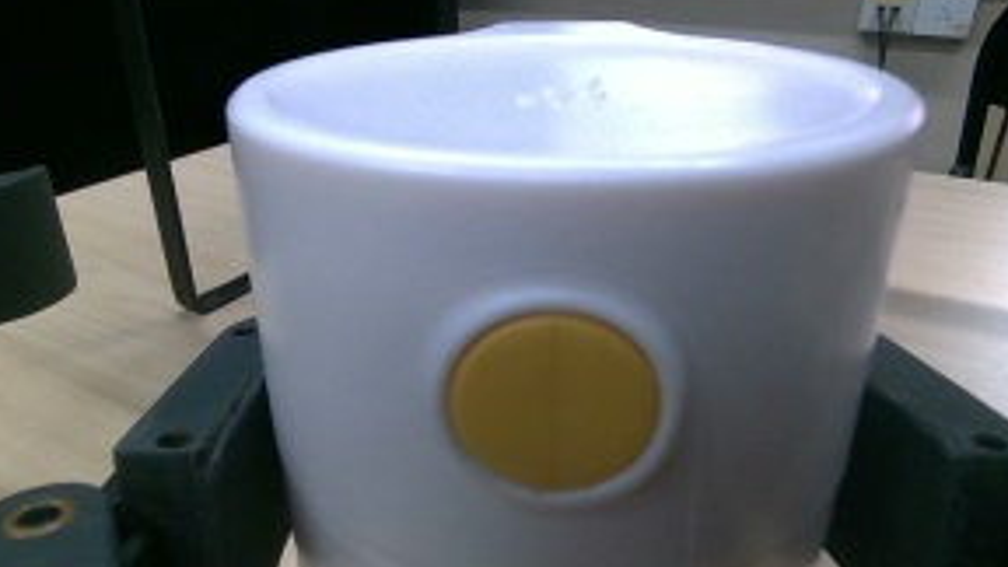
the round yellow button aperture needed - 1.6 centimetres
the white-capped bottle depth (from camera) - 5.4 centimetres
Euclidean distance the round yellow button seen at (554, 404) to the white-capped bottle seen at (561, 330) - 0.6 centimetres
